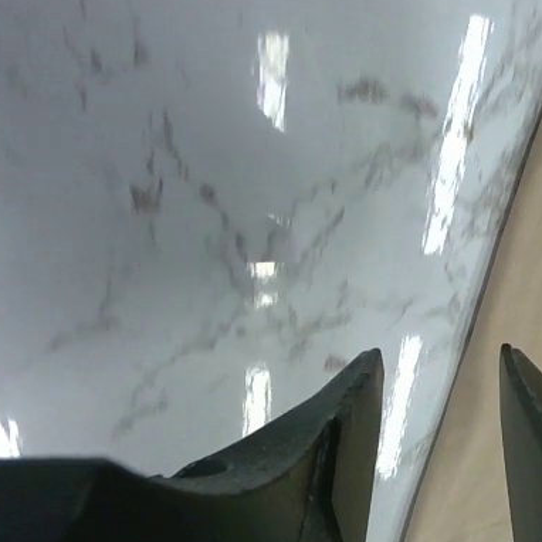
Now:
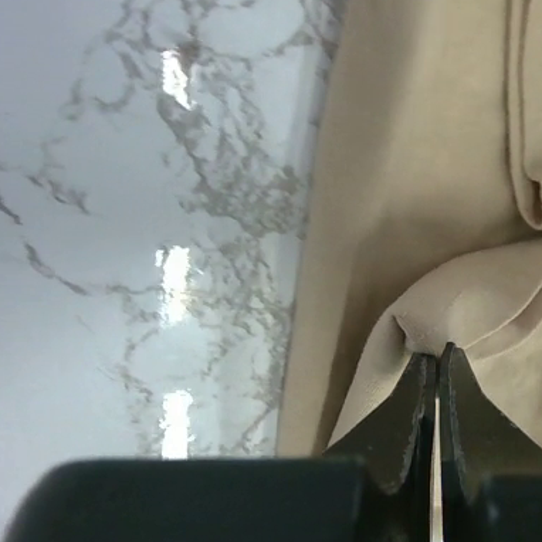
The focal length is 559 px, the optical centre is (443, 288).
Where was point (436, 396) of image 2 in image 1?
on the gripper
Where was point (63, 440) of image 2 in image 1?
[465, 0]
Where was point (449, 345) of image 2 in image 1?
moved
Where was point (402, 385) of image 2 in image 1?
on the gripper
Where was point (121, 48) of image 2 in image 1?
out of view
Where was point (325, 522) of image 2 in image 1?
on the gripper
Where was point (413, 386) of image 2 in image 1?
on the gripper
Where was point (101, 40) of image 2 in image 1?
out of view
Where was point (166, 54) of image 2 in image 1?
out of view
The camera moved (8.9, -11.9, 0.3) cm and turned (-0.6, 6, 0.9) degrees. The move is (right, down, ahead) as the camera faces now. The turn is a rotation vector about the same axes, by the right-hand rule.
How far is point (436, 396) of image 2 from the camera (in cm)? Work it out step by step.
Match in image 1: it moves with the camera, so can't triangulate
Depth by eye ≈ 11.5 cm
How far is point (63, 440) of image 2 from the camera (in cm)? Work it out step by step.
Match in image 1: (465, 0)
Lens distortion: too large to triangulate
Depth by eye ≈ 14.5 cm
